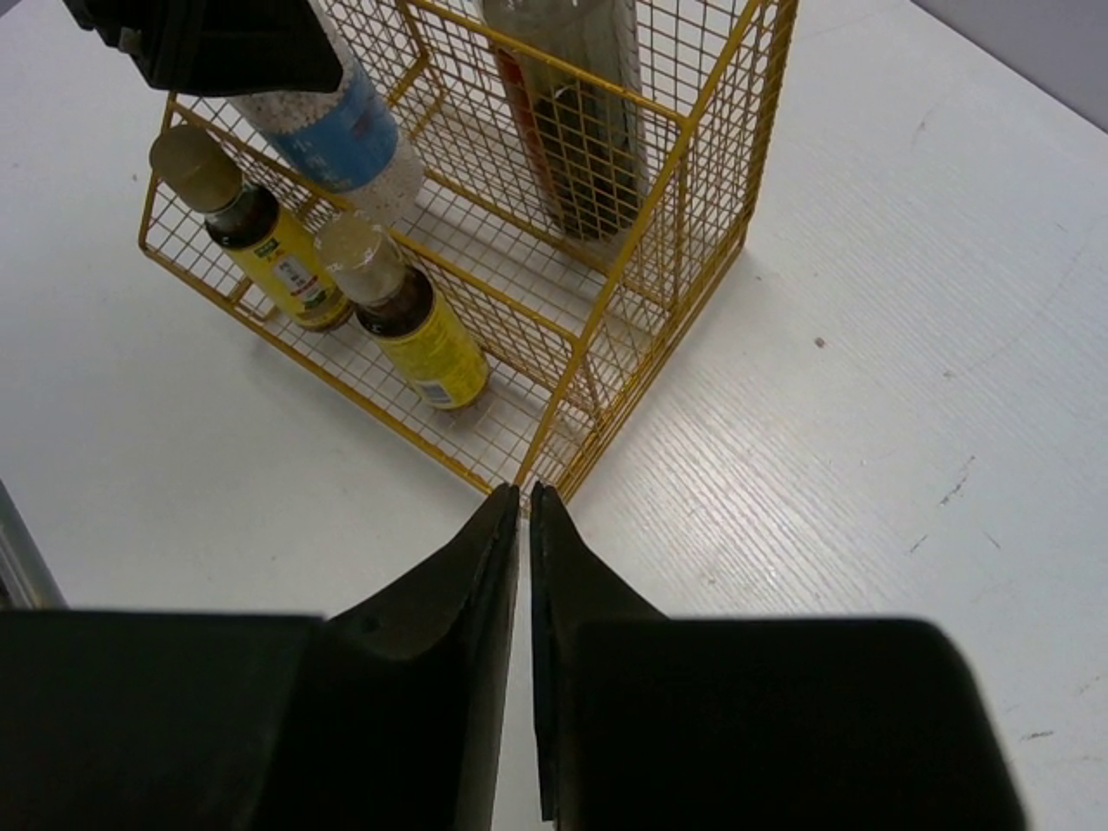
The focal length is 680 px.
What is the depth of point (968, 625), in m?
0.359
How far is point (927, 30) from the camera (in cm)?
44.7
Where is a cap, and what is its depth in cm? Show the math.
Location: (194, 165)
Edge pixels: (174, 189), (218, 145)
Apparent span = √((218 − 174)² + (189 − 145)²) = 62 px
Actual span ≈ 2.7 cm
Distance = focal length × actual span ÷ apparent span = 680 × 2.7 ÷ 62 = 29.6 cm
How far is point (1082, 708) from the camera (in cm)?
34.2
